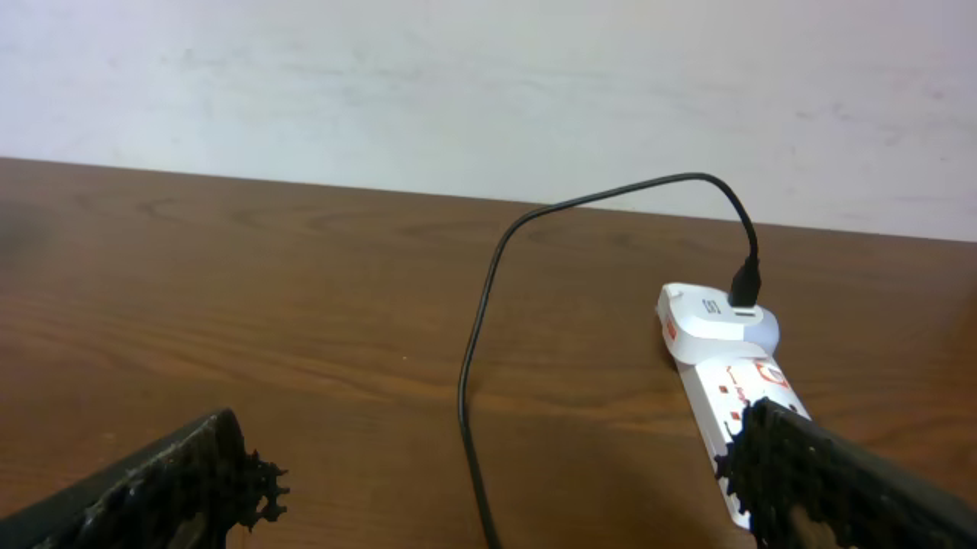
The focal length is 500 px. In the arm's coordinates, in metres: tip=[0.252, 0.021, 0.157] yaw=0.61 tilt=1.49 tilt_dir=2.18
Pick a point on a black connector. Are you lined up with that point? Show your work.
Black connector: at (744, 292)
Where the gripper would land if lowered vertically: below the image
Error right in the image ≈ 0.176 m
Error up in the image ≈ 0.221 m
Image right, in the arm's axes = (cos(yaw), sin(yaw)) = (cos(0.61), sin(0.61)) = (0.820, 0.573)
Image up, in the arm's axes = (-sin(yaw), cos(yaw)) = (-0.573, 0.820)
Move = error right · image right + error up · image up = 0.176 · (0.820, 0.573) + 0.221 · (-0.573, 0.820) = (0.018, 0.282) m
Target = tip + move = (0.252, 0.021) + (0.018, 0.282) = (0.270, 0.303) m
Length of the move = √(0.018² + 0.282²) = 0.283 m
Lined up (within 0.02 m)? 0.283 ≥ 0.02, so no
